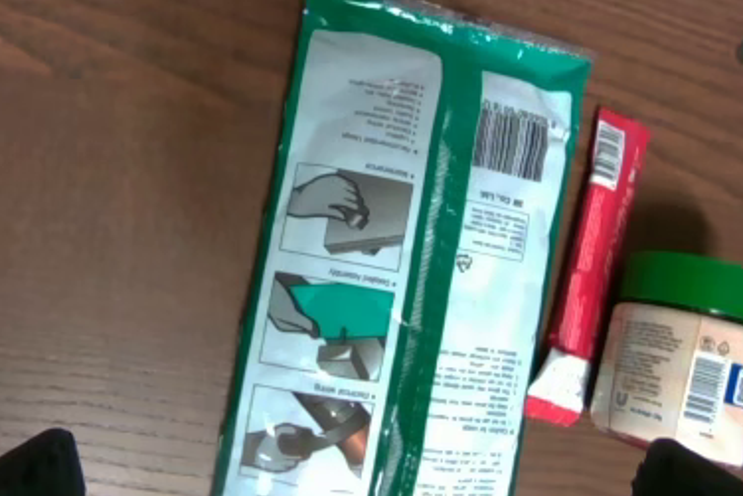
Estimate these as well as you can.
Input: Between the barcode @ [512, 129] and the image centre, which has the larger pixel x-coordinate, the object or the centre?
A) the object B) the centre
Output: A)
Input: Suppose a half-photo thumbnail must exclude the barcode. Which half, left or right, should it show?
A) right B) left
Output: B)
